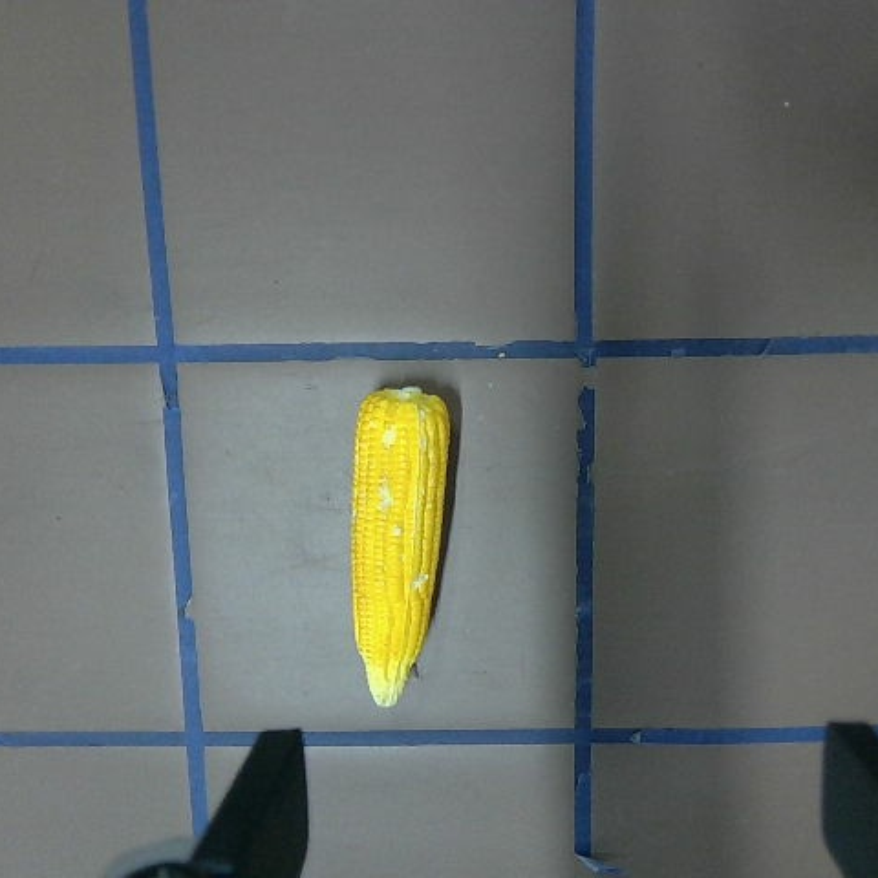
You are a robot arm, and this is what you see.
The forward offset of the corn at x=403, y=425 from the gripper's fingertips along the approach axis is 30.2 cm.
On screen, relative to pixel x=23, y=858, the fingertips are higher.
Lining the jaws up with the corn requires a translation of 6.0 cm to the left and 3.5 cm up.
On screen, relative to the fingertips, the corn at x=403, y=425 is higher.
